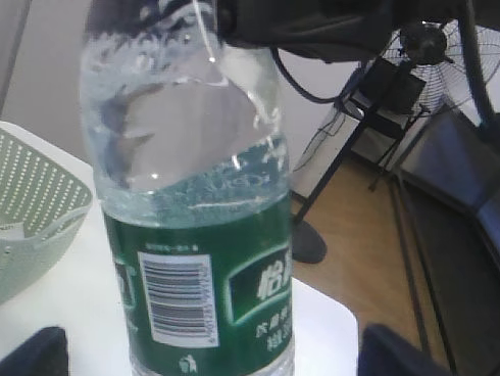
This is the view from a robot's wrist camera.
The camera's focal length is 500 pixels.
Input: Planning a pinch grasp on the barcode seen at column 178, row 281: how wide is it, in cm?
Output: Somewhere near 2.3 cm.
